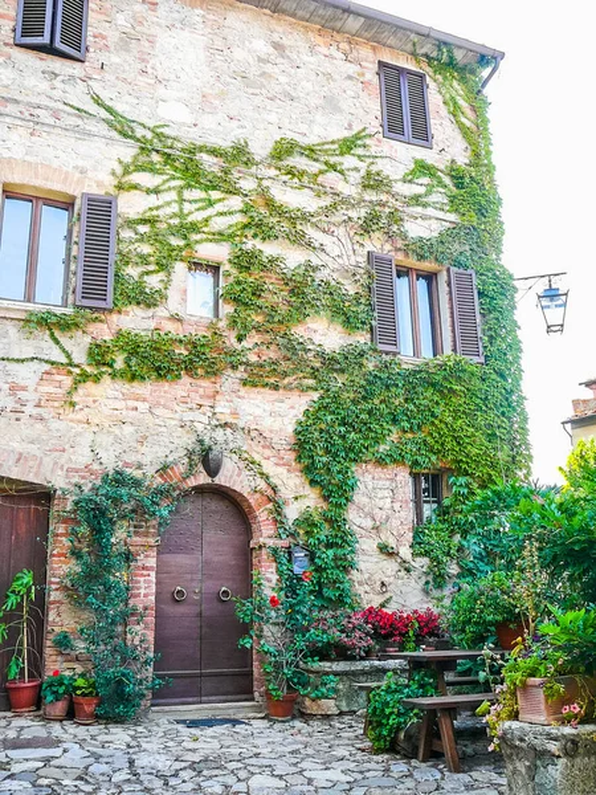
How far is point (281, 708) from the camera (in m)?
7.68
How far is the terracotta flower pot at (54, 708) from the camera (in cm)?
703.1
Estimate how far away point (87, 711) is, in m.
7.00
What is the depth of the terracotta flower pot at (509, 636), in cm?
707.4
